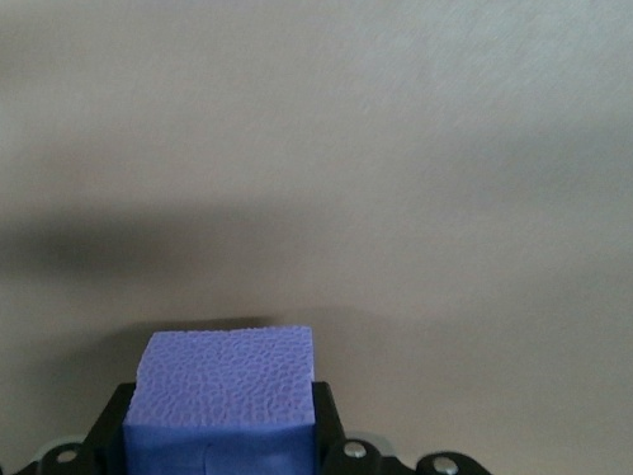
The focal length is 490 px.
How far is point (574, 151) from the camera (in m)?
0.194
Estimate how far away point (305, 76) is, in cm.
19.8
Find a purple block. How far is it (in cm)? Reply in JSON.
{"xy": [221, 418], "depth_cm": 12.5}
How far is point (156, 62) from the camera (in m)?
0.203
